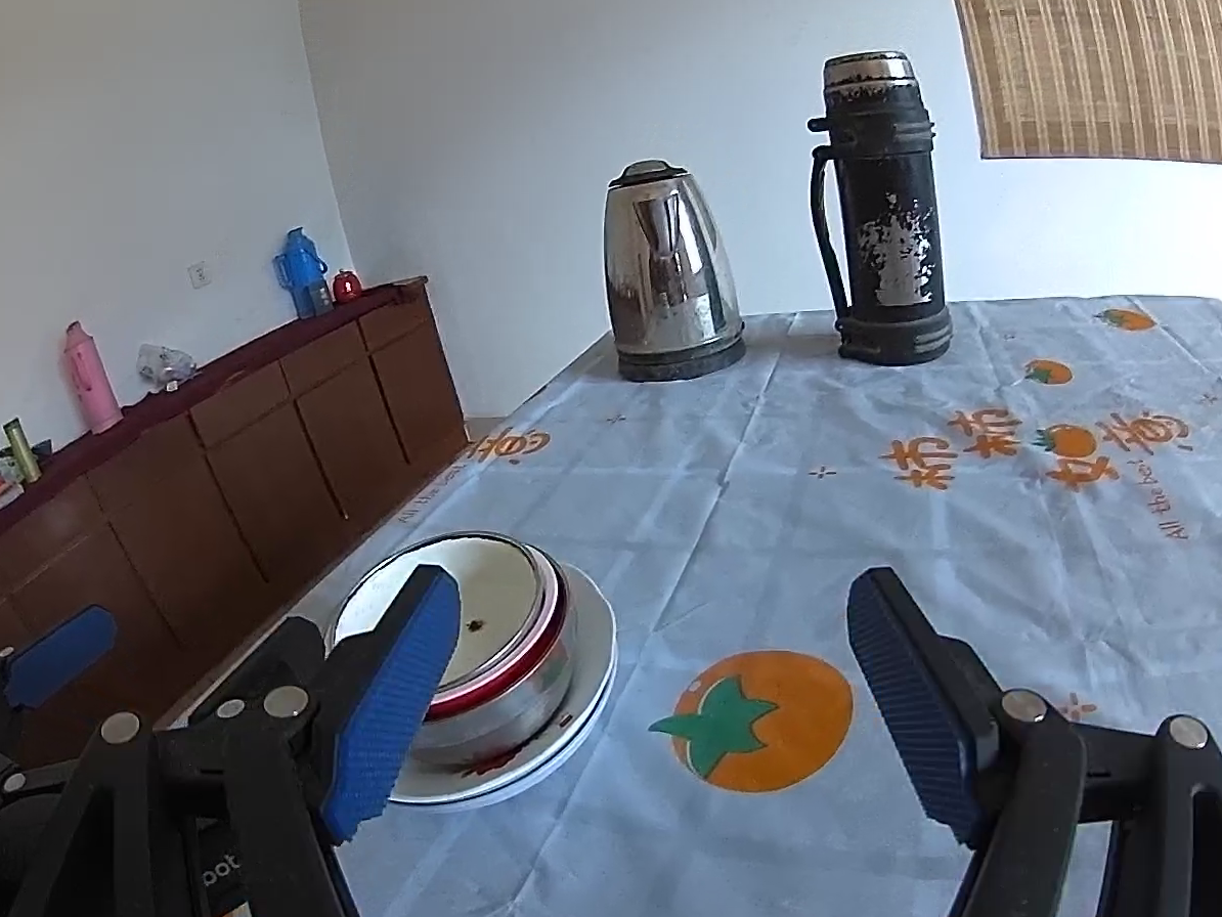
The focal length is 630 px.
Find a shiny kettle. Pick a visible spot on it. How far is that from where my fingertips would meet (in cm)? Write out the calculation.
Where the fingertips would meet: pixel (655, 580), depth: about 12.9 cm
Shiny kettle: pixel (674, 314), depth: about 71.8 cm
Ahead = object depth - fingertip depth = 71.8 - 12.9 = 58.9 cm
Right of the fingertips: about 2.7 cm
Down from the fingertips: about -14.2 cm
Distance = sqrt(ahead^2 + right^2 + down^2) = sqrt(58.9^2 + 2.7^2 + (-14.2)^2) = 60.6 cm
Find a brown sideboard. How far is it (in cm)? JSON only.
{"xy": [197, 517], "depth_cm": 154.1}
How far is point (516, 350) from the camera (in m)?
2.500
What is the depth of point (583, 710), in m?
0.248
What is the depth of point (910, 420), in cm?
52.1
